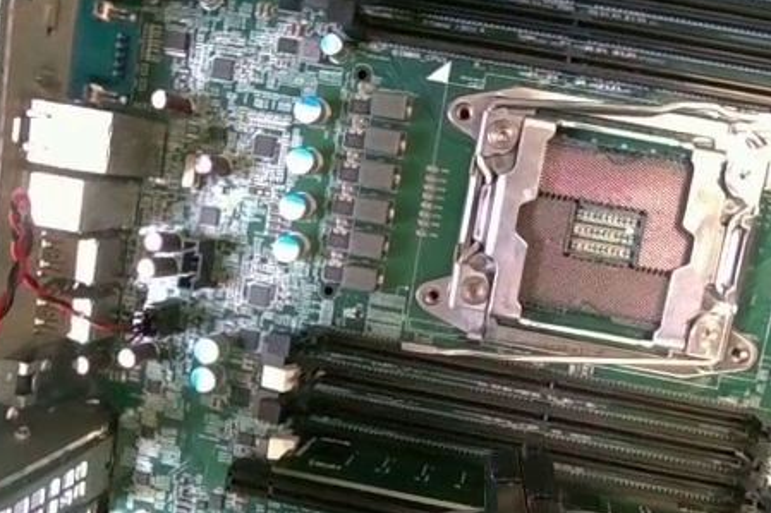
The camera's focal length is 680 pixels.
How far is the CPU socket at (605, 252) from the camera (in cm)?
19.8
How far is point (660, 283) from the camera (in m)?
0.20
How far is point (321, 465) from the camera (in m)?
0.19
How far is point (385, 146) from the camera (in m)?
0.20
